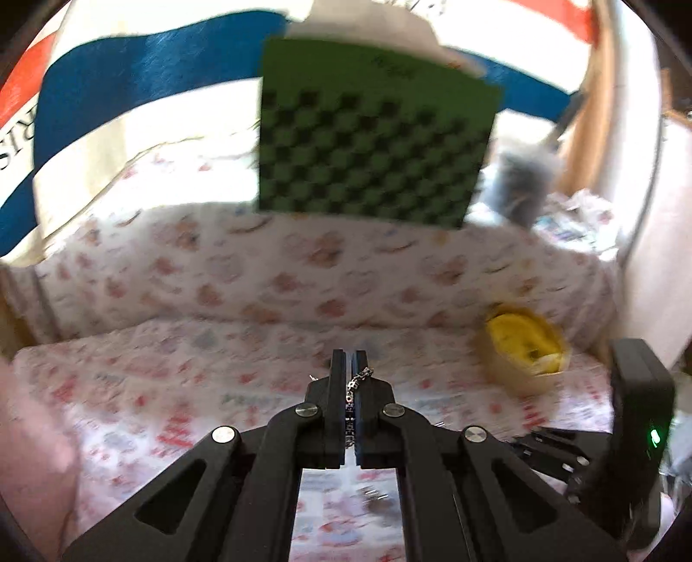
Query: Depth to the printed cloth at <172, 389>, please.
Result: 196 millimeters
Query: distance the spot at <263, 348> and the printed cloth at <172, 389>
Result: 102 millimeters
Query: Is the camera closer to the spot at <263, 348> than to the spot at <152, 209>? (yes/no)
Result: no
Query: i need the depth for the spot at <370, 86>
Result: 130 millimeters
